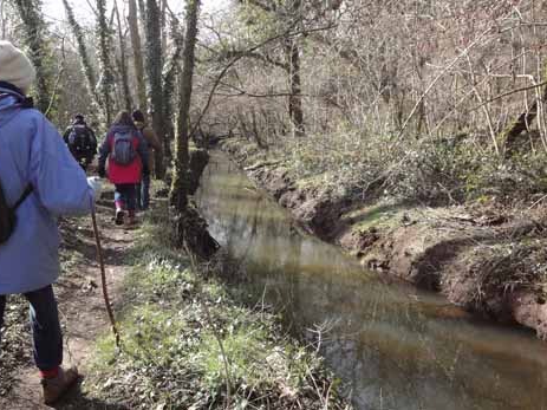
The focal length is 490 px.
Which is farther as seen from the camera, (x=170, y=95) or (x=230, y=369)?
(x=170, y=95)

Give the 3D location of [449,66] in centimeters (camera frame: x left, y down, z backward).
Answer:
(-193, -152, -554)

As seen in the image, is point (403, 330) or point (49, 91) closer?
point (403, 330)

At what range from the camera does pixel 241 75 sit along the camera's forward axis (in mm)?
22280

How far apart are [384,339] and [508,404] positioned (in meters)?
1.71

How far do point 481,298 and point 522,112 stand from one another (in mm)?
4664

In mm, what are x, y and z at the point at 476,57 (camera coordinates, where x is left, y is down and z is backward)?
(-3732, -2722, -9314)

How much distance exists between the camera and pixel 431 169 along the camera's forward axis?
440 inches

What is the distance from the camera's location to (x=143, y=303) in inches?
201

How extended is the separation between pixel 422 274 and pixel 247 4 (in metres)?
12.0

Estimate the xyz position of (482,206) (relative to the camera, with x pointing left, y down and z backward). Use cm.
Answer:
(-393, 2, -954)

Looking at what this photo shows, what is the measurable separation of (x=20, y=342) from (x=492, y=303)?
630 centimetres

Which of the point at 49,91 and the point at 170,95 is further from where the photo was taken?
the point at 170,95

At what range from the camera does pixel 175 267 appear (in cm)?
631

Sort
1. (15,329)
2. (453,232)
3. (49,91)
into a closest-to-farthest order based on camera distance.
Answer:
1. (15,329)
2. (453,232)
3. (49,91)

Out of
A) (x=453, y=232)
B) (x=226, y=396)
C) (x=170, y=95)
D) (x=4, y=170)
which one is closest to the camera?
(x=4, y=170)

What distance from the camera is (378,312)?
7.73 metres

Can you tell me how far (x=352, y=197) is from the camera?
41.4 feet

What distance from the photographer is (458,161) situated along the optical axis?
11057 mm

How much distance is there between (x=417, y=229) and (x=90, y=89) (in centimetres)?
1664

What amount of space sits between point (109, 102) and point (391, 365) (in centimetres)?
1711

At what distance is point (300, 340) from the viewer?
18.0ft

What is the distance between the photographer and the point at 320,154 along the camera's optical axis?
16021mm
